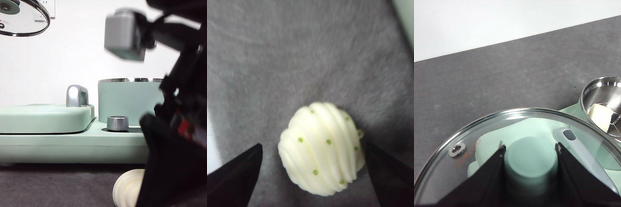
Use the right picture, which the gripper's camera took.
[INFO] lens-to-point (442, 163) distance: 15.6 cm
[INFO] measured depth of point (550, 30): 75.2 cm
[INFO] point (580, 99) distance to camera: 34.7 cm
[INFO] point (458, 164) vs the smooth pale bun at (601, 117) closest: Point (458, 164)
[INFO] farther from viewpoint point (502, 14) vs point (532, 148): Point (502, 14)
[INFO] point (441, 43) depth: 60.6 cm
